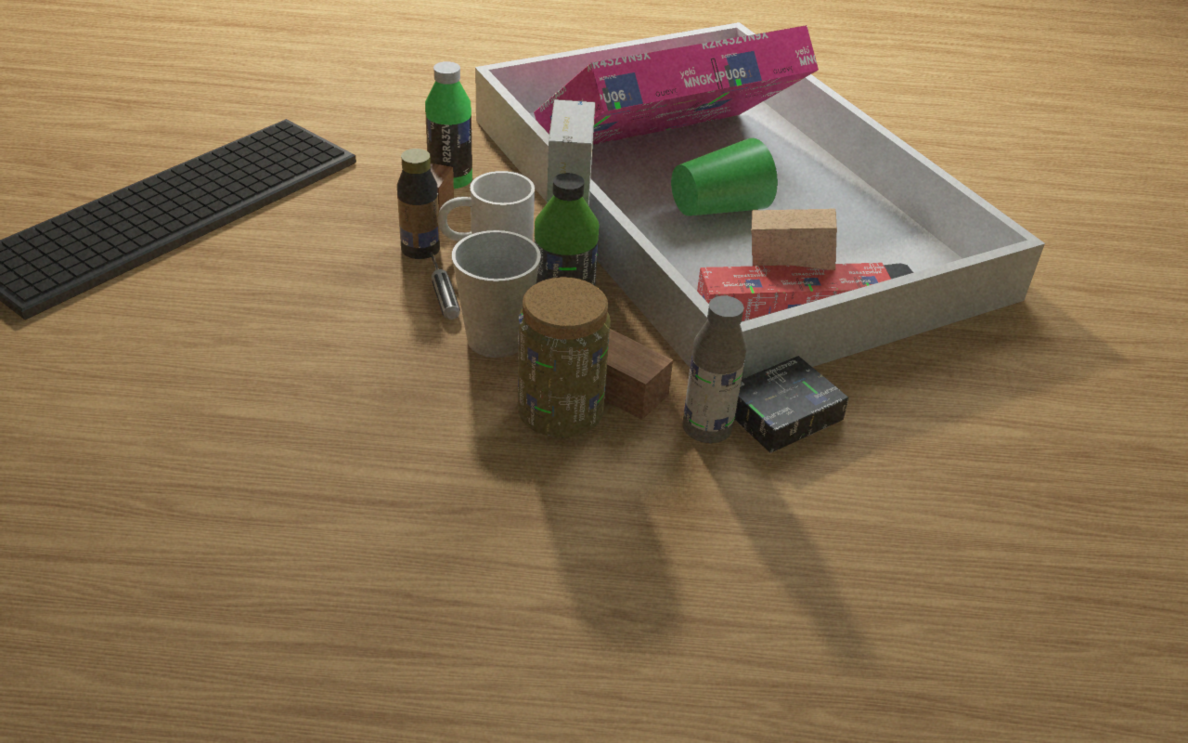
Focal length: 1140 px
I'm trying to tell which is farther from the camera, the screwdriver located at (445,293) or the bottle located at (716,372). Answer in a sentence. The more distant is the screwdriver.
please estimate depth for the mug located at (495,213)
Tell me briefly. Maybe 121.4 centimetres.
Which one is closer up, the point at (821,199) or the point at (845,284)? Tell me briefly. The point at (845,284), it seems.
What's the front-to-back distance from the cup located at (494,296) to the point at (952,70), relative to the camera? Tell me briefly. Roughly 62.9 centimetres farther from the camera.
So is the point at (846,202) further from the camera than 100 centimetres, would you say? Yes.
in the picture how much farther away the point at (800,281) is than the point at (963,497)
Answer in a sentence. My estimate is 17.3 centimetres.
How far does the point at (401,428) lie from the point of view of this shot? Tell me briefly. Looks like 105.0 centimetres.
